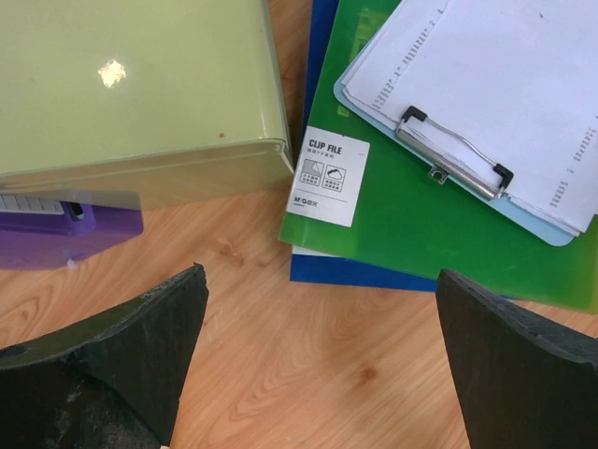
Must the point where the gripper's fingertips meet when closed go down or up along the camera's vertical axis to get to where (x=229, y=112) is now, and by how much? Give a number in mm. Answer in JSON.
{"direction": "up", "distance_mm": 72}

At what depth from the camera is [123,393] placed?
89 millimetres

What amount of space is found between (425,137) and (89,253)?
12.19 inches

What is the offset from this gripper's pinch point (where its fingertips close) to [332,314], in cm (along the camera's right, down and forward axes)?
(2.3, 6.5, 22.4)

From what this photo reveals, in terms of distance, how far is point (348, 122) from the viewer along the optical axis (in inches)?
12.87

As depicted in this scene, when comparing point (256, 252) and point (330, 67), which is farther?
point (256, 252)

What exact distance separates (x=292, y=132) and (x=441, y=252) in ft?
0.562

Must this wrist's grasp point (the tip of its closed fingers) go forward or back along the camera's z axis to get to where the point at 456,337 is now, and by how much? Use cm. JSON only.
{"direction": "back", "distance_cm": 2.5}

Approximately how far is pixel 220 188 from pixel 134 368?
23.8 centimetres

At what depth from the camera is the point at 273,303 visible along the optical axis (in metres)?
0.377

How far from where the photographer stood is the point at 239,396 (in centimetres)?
37.8

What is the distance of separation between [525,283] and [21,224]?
0.370m

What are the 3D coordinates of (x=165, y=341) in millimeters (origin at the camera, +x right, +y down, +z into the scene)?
(-36, 32, 112)

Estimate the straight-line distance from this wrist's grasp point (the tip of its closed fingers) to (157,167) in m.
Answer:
0.116

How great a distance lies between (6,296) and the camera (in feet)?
1.293

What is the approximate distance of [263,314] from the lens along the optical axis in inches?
14.87

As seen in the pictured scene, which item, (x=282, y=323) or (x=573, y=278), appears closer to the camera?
(x=573, y=278)

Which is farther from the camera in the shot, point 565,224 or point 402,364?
point 402,364

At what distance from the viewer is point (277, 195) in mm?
380

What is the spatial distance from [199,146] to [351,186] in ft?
0.522

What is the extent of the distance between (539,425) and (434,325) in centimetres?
30.5

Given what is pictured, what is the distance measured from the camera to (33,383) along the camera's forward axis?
2.45 inches

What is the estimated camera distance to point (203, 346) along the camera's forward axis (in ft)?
1.250

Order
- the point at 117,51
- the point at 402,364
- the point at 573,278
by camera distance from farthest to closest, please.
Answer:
the point at 402,364, the point at 573,278, the point at 117,51

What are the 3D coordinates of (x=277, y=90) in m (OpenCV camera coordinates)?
(-0.011, -0.069, 0.209)

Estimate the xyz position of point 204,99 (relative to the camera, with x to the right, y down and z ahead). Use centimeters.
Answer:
(-4.5, -5.9, 19.6)

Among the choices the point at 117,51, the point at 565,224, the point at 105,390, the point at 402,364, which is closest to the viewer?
the point at 105,390
